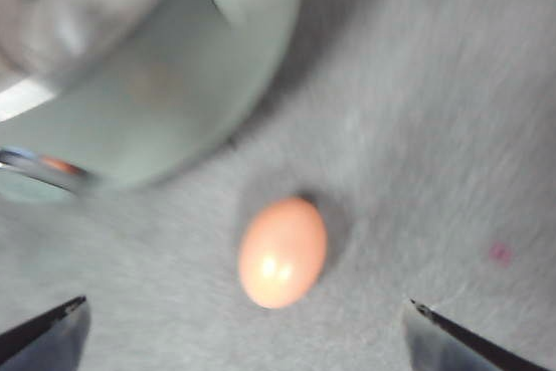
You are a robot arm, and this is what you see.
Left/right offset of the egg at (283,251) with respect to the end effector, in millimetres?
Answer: About 14 millimetres to the right.
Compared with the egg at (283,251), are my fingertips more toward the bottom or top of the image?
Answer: The fingertips are nearer the bottom of the image than the egg at (283,251).
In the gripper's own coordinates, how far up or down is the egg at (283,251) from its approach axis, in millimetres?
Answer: It's 24 millimetres down in the gripper's frame.
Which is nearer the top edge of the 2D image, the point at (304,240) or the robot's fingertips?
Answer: The point at (304,240) is closer to the top edge than the robot's fingertips.
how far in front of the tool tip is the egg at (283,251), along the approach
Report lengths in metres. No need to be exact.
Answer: Estimated 0.09 metres.
